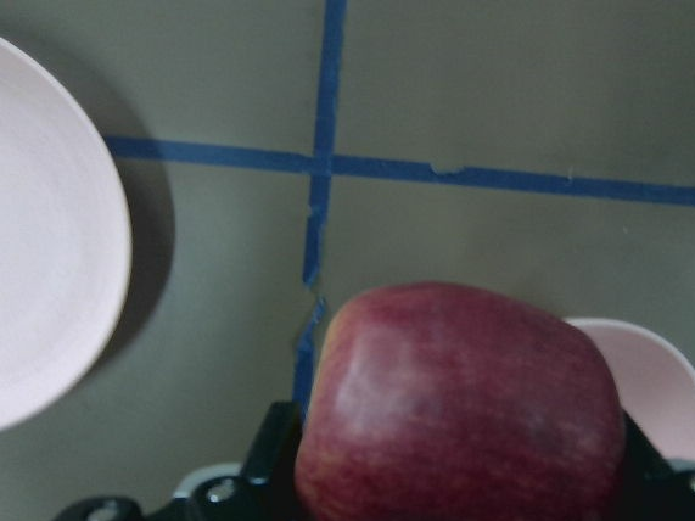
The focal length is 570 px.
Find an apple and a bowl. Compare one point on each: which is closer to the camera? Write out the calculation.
Apple: pixel (461, 431), depth: about 11.3 cm
Bowl: pixel (662, 385), depth: about 28.2 cm
Comparison: 11.3 < 28.2
Answer: apple
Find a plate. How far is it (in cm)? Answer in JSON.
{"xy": [48, 317], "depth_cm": 27.9}
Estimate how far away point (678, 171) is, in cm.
29.5
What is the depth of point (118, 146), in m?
0.27
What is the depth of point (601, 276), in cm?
30.2
